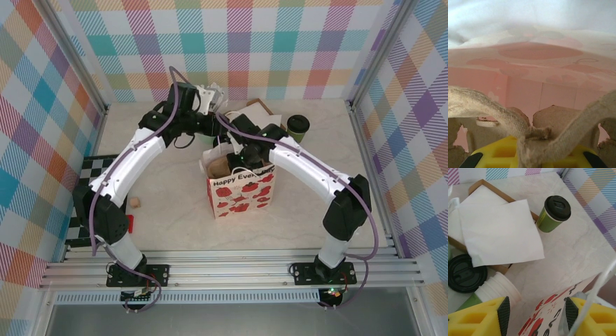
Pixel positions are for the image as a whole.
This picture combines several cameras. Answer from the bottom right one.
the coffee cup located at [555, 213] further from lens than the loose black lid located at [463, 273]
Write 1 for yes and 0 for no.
1
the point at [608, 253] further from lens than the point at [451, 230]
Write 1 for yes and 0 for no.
1
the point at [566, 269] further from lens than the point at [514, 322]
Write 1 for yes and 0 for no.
1
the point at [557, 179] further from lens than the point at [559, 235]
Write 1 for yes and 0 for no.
1
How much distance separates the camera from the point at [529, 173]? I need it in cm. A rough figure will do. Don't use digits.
Fifty-nine centimetres.
